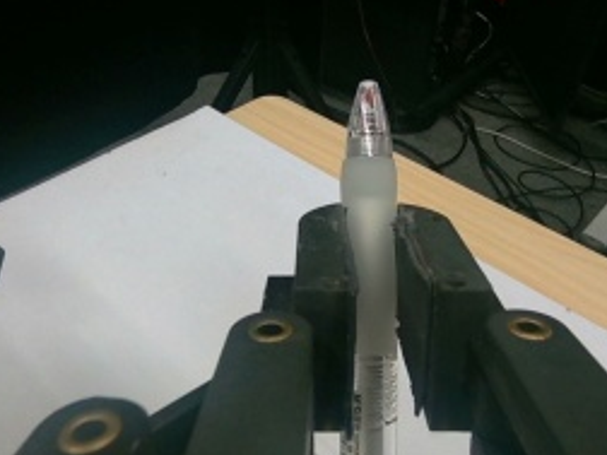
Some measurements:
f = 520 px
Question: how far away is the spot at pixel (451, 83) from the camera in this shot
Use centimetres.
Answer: The estimated depth of the spot at pixel (451, 83) from the camera is 167.9 centimetres.

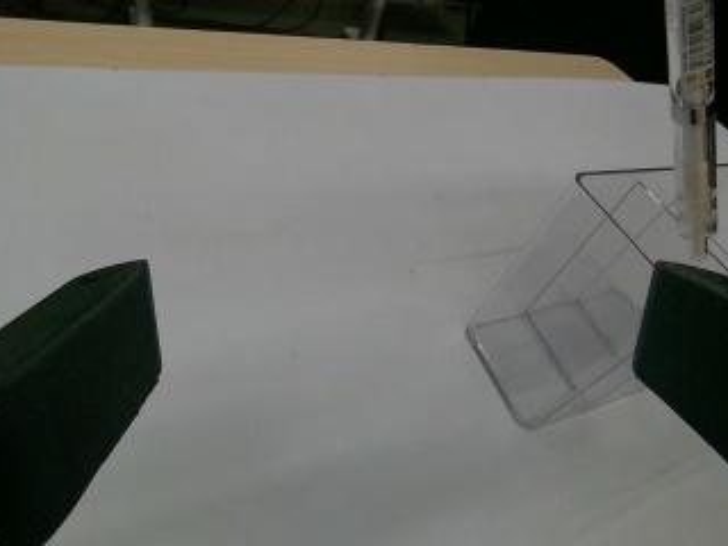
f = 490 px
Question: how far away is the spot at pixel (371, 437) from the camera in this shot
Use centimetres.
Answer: The estimated depth of the spot at pixel (371, 437) from the camera is 20.5 centimetres.

